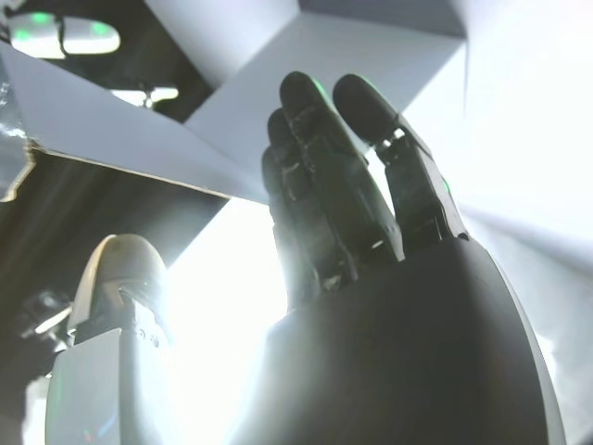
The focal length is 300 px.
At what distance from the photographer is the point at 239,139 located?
0.258 m

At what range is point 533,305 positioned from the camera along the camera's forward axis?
34.2cm

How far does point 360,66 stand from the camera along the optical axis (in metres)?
0.245

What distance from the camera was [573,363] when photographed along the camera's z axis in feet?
0.996

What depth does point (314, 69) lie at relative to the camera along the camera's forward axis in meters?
0.266

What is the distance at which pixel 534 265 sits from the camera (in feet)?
1.200

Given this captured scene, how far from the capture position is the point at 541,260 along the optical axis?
366 millimetres

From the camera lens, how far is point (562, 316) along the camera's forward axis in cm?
32.9
